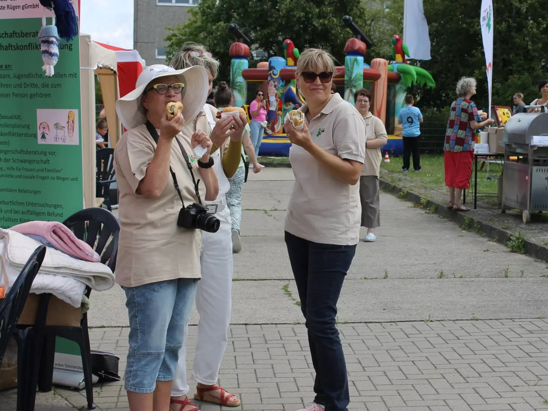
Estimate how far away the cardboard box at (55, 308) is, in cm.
386.5
